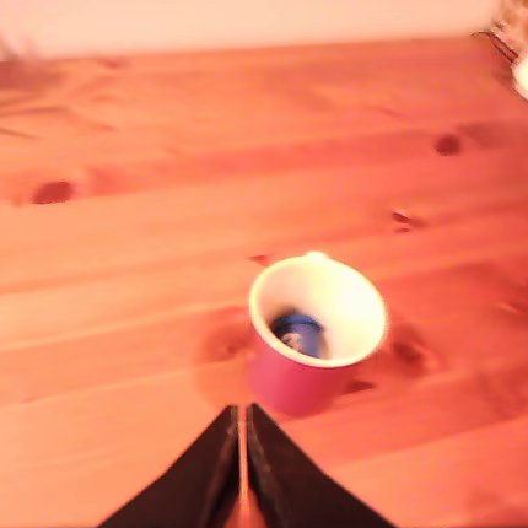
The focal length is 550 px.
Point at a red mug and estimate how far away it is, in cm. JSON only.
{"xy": [313, 333], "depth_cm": 38.5}
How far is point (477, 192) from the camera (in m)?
0.56
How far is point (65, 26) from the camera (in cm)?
61.3
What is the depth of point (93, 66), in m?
0.63
